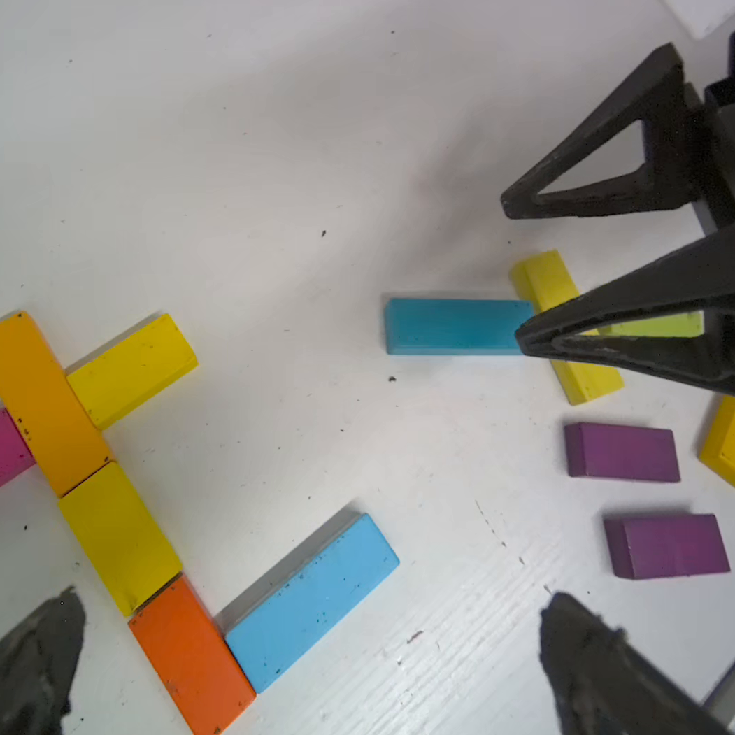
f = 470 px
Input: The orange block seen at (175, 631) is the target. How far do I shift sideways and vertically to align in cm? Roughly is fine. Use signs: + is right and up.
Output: (-6, -12)
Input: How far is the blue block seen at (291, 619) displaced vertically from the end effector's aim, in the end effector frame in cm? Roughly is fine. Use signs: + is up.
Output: -12
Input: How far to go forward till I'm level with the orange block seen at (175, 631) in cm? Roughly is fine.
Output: 8
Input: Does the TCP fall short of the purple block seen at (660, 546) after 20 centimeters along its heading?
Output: No
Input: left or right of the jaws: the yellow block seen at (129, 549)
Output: left
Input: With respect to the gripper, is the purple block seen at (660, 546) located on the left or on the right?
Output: right
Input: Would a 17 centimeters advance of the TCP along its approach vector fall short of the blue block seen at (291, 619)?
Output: No
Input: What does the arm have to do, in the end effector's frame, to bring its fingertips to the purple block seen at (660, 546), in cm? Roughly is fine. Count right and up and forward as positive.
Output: (19, -11, 12)
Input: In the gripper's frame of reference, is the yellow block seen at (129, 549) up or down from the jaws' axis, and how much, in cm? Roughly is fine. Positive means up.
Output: -9
